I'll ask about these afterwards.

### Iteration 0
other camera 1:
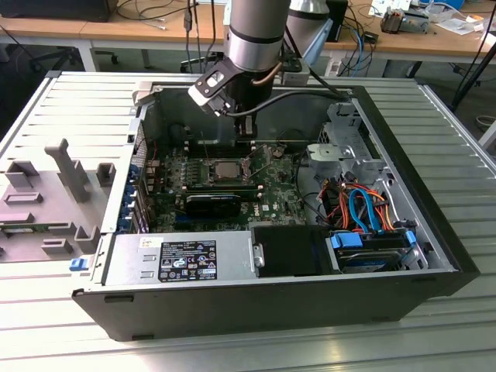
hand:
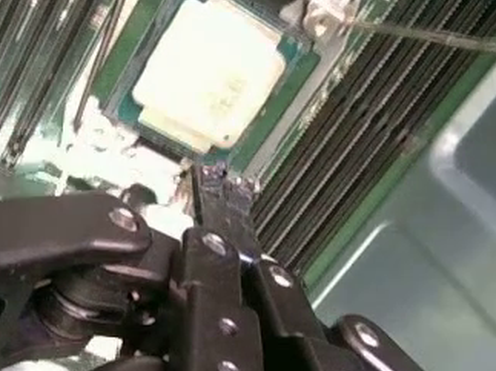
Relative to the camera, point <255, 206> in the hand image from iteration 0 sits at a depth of 24.1 centimeters.
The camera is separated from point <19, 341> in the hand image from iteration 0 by 10.1 centimeters.

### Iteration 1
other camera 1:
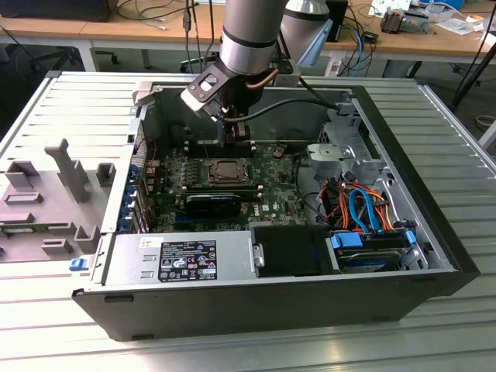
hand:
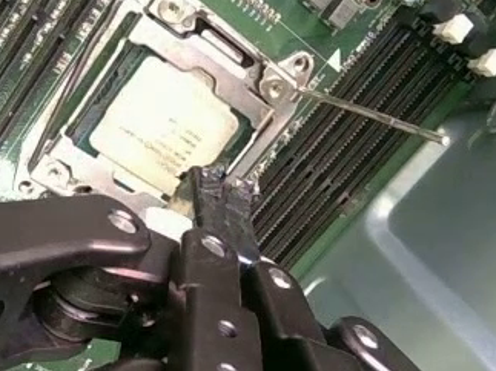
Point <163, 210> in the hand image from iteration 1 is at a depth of 14.2 centimeters.
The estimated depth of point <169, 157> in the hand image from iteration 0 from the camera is 22.2 centimeters.
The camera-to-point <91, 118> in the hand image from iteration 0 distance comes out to 21.1 centimeters.
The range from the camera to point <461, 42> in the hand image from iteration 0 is 22.8 centimeters.
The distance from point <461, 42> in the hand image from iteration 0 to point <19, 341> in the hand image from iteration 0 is 18.7 centimeters.
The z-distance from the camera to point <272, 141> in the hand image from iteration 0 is 23.3 centimeters.
